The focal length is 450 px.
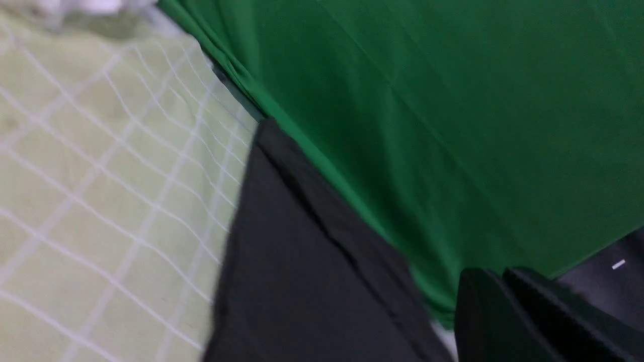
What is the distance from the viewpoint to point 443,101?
0.66m

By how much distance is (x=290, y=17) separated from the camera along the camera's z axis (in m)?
0.59

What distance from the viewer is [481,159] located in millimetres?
710

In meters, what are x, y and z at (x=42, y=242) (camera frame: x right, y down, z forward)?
(-0.141, 0.028, 0.230)

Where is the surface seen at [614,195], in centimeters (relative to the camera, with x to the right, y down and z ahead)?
(47.3, 1.4, 74.3)

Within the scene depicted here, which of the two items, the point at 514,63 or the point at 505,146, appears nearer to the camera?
the point at 514,63

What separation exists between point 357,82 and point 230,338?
432mm

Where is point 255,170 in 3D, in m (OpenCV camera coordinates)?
(-0.073, -0.018, 0.487)

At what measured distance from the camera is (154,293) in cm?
27.1

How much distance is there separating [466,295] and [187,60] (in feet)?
1.51

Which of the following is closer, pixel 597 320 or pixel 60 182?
pixel 597 320

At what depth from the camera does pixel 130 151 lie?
0.33 metres

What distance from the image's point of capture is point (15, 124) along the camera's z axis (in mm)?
260

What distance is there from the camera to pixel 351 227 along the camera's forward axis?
642 mm

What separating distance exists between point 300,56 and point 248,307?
1.275ft

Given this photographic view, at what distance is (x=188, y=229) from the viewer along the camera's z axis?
33.3 centimetres

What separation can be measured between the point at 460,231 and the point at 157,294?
60.9cm

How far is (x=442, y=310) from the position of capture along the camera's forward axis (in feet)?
2.81

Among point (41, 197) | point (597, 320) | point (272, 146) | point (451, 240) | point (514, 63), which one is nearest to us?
point (597, 320)

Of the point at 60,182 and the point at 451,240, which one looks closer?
the point at 60,182

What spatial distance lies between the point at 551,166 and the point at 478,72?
0.671 feet

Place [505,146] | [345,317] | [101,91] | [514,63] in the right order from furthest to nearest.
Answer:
[505,146], [514,63], [345,317], [101,91]

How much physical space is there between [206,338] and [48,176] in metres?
0.13
